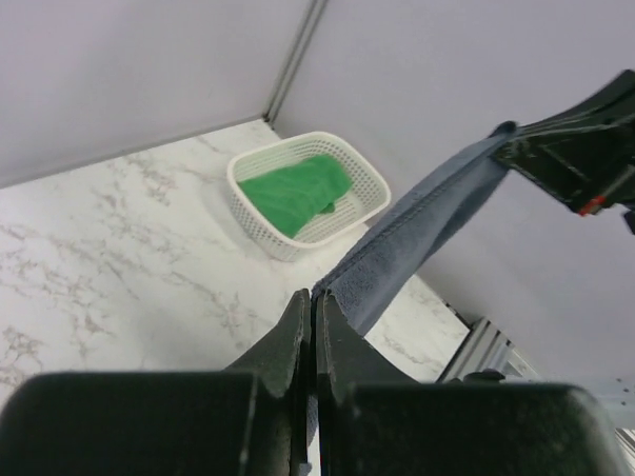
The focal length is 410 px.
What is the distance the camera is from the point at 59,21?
1.764ft

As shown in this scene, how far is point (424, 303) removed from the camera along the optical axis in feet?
2.90

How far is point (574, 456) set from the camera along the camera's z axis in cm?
3.0

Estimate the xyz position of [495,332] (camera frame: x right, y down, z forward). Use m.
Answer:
(0.402, 0.213, 0.925)

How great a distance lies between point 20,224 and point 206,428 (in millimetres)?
730

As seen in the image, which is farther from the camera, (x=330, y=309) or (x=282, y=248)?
(x=282, y=248)

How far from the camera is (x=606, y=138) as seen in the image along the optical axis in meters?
0.30

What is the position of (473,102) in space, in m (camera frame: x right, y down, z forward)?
(0.295, -0.256, 0.779)

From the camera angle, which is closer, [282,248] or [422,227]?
[422,227]

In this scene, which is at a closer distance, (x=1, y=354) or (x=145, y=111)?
(x=1, y=354)

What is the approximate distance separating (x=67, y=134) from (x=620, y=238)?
3.165 ft

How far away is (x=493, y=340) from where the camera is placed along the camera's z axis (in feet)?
2.97

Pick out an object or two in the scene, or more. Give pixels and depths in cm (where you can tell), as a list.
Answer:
- white mesh basket [363,181]
- green towel [295,194]: 86.3 cm

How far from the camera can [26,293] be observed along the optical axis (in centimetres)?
56.1

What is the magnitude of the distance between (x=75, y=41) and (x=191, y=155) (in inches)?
12.18

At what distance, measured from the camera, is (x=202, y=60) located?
0.78m

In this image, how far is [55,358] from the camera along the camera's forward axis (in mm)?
529

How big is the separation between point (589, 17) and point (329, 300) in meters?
0.75
